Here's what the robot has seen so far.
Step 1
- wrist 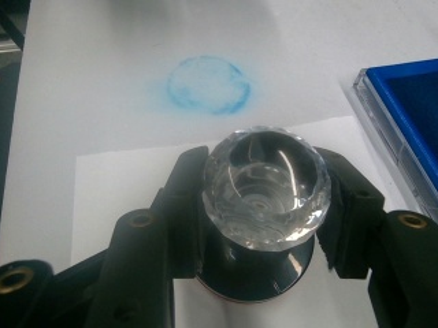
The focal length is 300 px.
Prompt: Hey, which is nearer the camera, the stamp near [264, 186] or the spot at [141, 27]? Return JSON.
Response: {"estimate": "stamp near [264, 186]"}

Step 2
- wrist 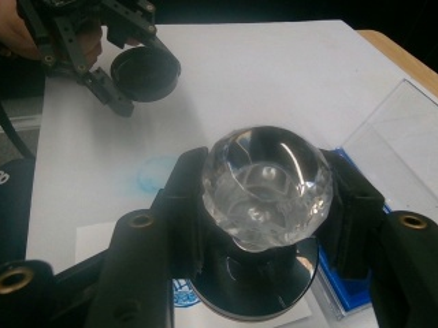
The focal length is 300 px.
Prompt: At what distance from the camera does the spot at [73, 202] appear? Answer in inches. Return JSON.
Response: {"estimate_in": 9.5}

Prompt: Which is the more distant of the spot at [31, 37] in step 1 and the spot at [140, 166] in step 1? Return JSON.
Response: {"estimate": "spot at [31, 37] in step 1"}

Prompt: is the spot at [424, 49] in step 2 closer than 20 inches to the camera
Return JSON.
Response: {"estimate": false}

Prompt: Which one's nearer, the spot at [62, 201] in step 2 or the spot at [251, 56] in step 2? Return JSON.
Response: {"estimate": "spot at [62, 201] in step 2"}

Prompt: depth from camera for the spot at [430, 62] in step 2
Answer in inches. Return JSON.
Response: {"estimate_in": 47.7}

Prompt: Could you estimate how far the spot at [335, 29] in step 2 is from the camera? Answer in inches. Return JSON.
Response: {"estimate_in": 20.4}

